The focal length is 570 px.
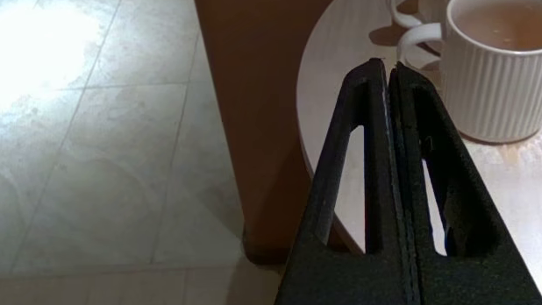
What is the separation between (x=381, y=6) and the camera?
583 millimetres

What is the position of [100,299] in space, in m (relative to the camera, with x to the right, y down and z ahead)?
(-0.343, 0.298, 1.237)

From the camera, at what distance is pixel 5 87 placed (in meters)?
1.721

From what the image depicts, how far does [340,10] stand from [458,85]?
201mm

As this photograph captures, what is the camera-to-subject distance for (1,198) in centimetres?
144.3

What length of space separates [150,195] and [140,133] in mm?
211

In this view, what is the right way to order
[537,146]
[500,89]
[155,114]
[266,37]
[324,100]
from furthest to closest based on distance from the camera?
[155,114], [266,37], [324,100], [537,146], [500,89]

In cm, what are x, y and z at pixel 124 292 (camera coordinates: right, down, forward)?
(-29.6, 28.6, 124.1)

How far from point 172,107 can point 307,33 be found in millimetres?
827

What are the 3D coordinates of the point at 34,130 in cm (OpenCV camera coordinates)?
(-62.2, -6.4, 159.0)

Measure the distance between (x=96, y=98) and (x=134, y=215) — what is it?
444mm

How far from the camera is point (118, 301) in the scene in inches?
48.36

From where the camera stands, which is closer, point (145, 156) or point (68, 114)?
point (145, 156)

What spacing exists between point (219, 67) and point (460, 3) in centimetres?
51.7

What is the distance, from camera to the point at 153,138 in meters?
1.525

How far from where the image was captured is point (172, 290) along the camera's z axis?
123.0 cm

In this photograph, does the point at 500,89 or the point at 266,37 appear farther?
the point at 266,37

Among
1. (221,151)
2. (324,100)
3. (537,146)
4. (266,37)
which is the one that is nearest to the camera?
(537,146)

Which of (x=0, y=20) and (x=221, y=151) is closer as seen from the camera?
(x=221, y=151)

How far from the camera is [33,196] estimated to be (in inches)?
56.48

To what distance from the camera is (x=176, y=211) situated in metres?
1.358

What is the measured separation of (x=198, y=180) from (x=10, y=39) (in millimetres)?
906

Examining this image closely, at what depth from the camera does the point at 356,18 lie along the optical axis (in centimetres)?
57.1
